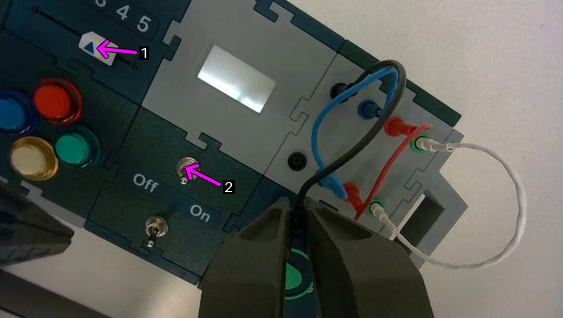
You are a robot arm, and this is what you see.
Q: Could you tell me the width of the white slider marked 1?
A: about 1.5 centimetres
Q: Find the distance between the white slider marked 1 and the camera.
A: about 17.5 centimetres
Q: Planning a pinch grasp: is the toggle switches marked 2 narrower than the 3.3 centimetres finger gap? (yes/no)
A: yes
